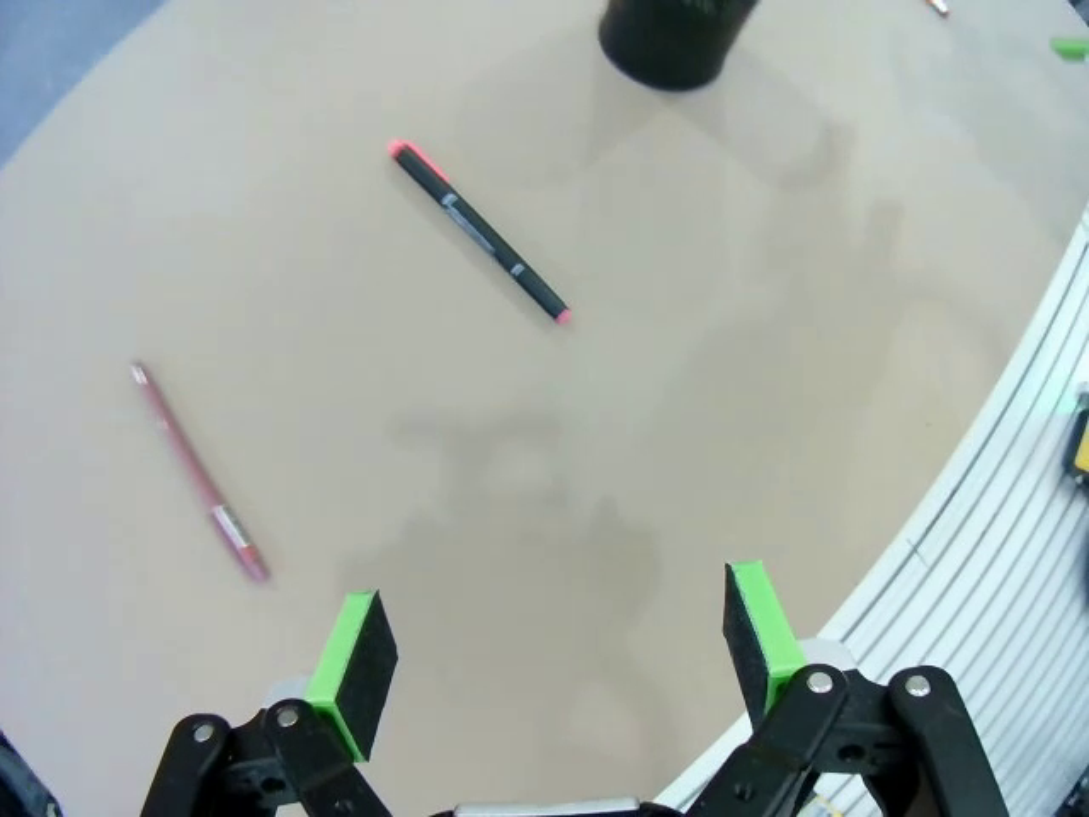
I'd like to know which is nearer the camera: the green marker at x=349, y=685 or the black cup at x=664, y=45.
The green marker

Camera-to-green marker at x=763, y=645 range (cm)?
10.6 centimeters

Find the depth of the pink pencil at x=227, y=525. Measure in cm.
29.2 centimeters

